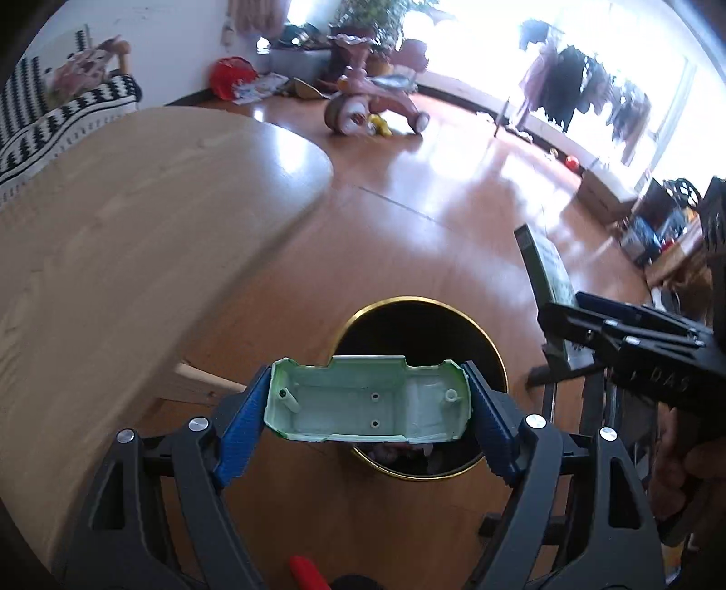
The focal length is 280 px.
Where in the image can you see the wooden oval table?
[114,236]

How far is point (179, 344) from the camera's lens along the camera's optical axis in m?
0.109

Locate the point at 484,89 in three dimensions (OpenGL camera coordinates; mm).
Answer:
(1233, 2099, -2080)

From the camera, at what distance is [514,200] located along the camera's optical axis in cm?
119.9

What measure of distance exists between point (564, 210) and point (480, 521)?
66.88 inches

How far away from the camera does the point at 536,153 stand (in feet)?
6.468

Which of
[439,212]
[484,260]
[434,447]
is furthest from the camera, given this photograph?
[439,212]

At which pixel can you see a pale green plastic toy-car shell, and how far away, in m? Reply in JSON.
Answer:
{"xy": [368, 402], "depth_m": 0.099}

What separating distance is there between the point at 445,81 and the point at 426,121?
5.019ft

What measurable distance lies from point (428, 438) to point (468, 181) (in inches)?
52.83

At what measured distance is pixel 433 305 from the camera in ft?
1.246

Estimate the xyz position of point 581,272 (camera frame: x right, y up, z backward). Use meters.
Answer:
(0.993, 0.101, -0.985)

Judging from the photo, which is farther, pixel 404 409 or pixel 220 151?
pixel 220 151

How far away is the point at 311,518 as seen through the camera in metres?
0.378

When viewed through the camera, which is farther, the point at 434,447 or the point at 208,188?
the point at 434,447

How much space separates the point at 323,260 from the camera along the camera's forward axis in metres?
0.729

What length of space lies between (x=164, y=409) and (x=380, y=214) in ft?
2.705

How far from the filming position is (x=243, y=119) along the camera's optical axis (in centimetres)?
25.9

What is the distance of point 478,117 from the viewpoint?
2204mm
